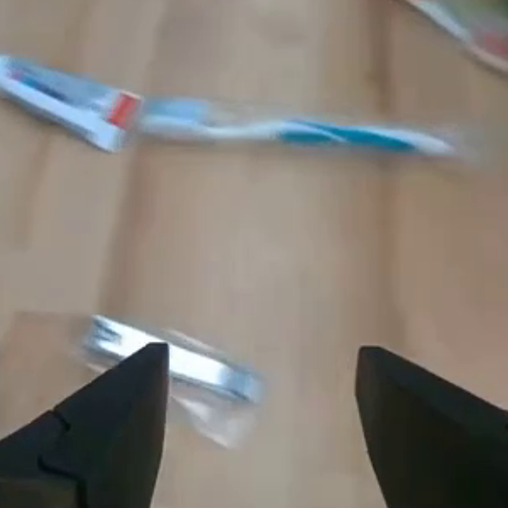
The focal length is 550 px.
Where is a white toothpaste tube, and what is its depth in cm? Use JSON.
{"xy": [85, 105], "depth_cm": 30.1}
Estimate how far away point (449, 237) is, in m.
0.26
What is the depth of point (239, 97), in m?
0.31
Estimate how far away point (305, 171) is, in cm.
28.3
